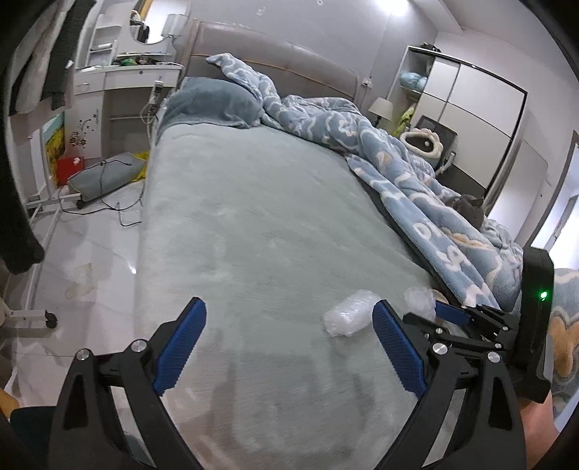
- How far off is the spot at (341, 267) from whoever took this picture? A rough figure will do.
- 11in.
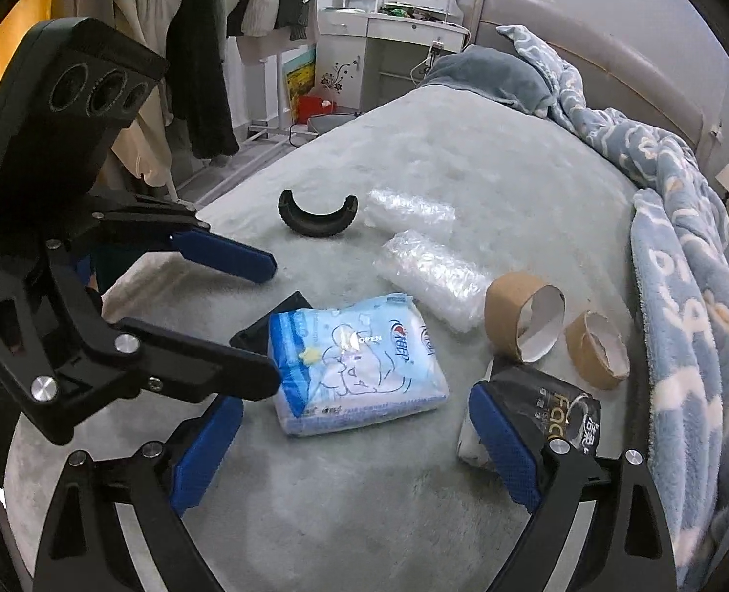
- How far off is the spot at (282, 308) from whoever took this picture? A rough figure will do.
- 6in.
